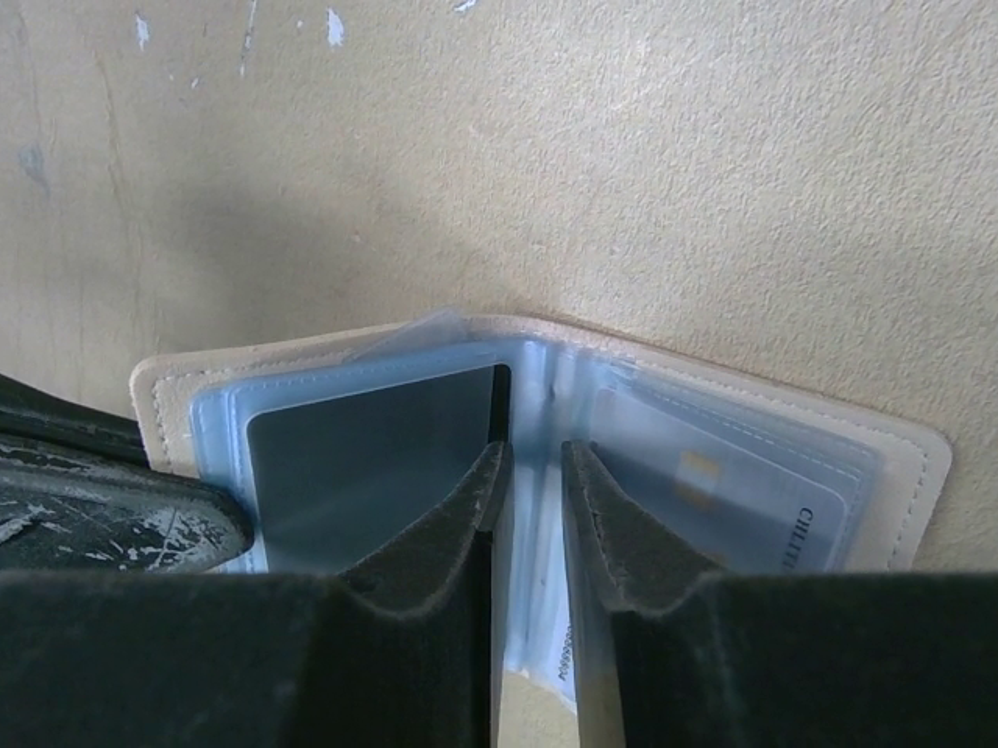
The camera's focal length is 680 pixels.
To give the dark card at (368, 454) more sideways clearance from the chip at (699, 479), which way should the dark card at (368, 454) be slid in the image, left or right?
a) right
b) left
b

If the robot finishes with the bluish credit card at (753, 474) and moves on to the dark card at (368, 454), is its sideways motion in the image to the right or left?
a) left
b) right
a

Relative to the bluish credit card at (753, 474), is steering to the right a move toward or away from it?
a) toward
b) away from
a

With sorted(objs, key=lambda o: -o.x), would the chip at (699, 479) appear after or before a detection at the image's centre column?
a) before
b) after
a

